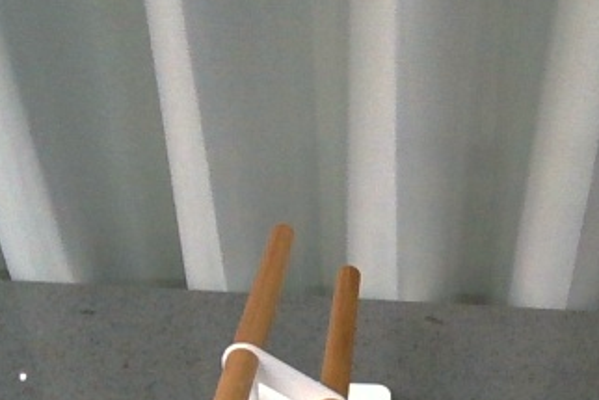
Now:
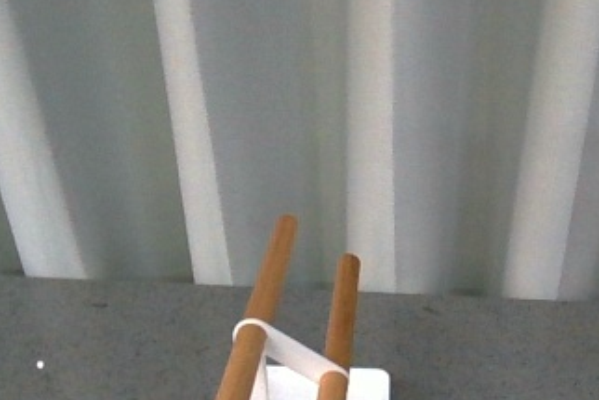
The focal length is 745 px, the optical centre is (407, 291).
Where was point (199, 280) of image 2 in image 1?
[192, 285]
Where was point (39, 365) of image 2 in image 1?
[22, 377]
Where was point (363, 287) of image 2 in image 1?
[364, 295]
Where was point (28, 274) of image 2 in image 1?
[14, 277]
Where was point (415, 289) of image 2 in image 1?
[418, 296]
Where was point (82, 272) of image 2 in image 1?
[70, 275]
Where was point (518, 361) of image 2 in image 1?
[525, 376]
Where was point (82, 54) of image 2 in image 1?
[69, 49]
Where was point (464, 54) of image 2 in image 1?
[472, 53]
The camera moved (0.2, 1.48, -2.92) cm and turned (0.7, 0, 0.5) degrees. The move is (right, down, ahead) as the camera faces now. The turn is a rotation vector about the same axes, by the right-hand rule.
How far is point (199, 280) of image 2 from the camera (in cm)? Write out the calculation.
In image 1: (192, 285)
Lens distortion: small
With the camera's turn undone = (192, 285) rotated by (-0.7, 0, -0.5) degrees = (192, 296)
Disparity in y = 296 - 280 = 16 px
Pixels from centre = 296 - 291 = 5 px
Depth = (focal length · move down - pixels from centre · move ahead) / disparity = (745 · 1.48 - 5 · (-2.92)) / 16 = (1102.6 - (-14.6)) / 16 = 1117.2 / 16 = 69.8 cm
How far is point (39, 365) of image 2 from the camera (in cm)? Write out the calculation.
In image 1: (22, 377)
Lens distortion: small
With the camera's turn undone = (22, 377) rotated by (-0.7, 0, -0.5) degrees = (22, 390)
Disparity in y = 390 - 365 = 25 px
Pixels from centre = 390 - 291 = 99 px
Depth = (focal length · move down - pixels from centre · move ahead) / disparity = (745 · 1.48 - 99 · (-2.92)) / 25 = (1102.6 - (-289.08)) / 25 = 1391.68 / 25 = 55.7 cm
